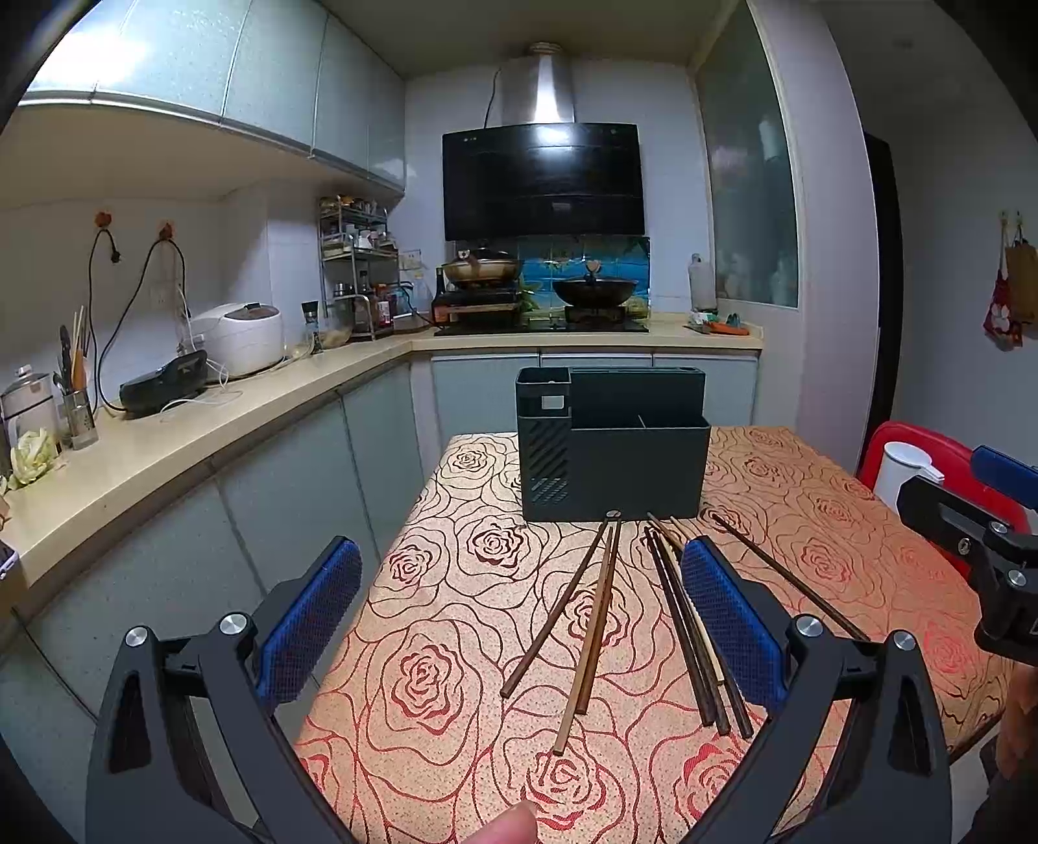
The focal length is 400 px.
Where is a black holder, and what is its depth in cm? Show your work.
Pixel: (607, 441)
Edges: (612, 369), (614, 509)
Span in the image = sqrt((614 - 612)^2 + (509 - 369)^2) = 140 px
True span ≈ 15.6 cm
Depth = focal length * true span / span in the image = 400 * 15.6 / 140 = 44.6 cm
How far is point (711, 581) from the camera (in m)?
0.089
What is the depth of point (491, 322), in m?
1.443
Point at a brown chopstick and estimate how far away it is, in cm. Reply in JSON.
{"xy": [571, 587], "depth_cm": 34.4}
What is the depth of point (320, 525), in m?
0.811
